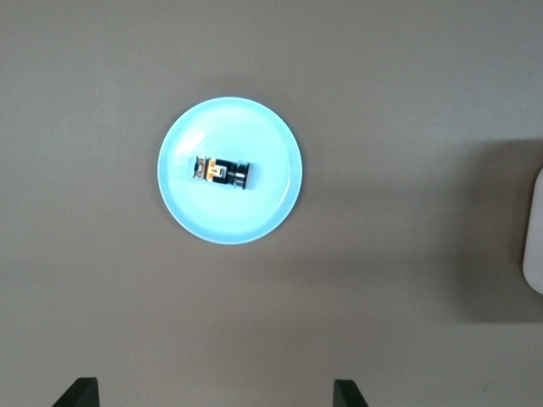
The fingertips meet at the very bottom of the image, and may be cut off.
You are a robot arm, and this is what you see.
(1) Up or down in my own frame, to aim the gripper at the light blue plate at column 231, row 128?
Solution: Up.
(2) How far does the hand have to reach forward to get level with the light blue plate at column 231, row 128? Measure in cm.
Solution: 36.6cm.
